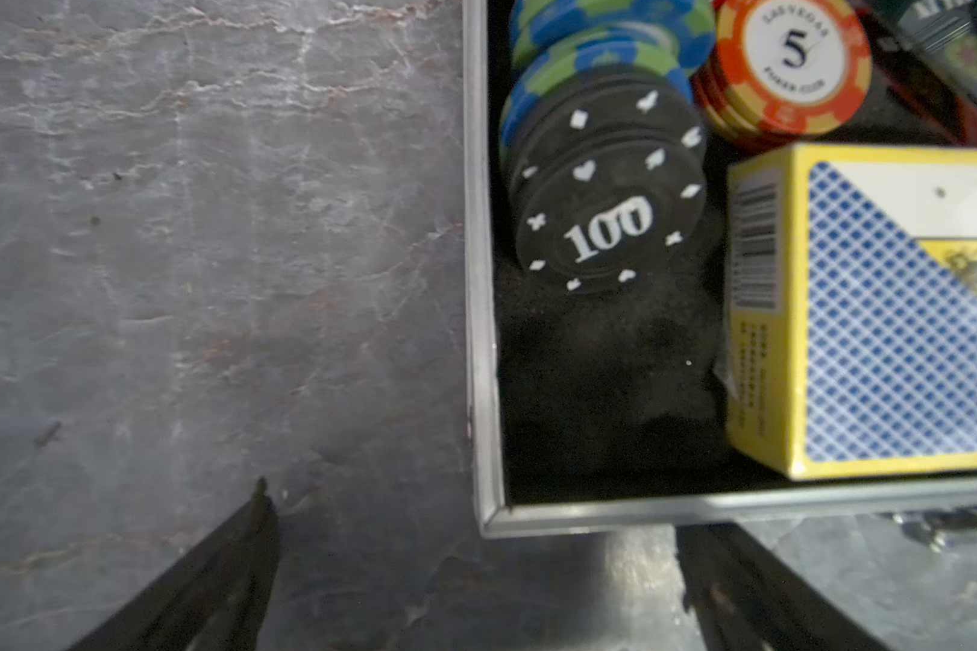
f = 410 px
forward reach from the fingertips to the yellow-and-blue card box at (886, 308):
1.2 centimetres
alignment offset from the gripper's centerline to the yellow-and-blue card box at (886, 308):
right by 8.8 centimetres and up by 4.7 centimetres
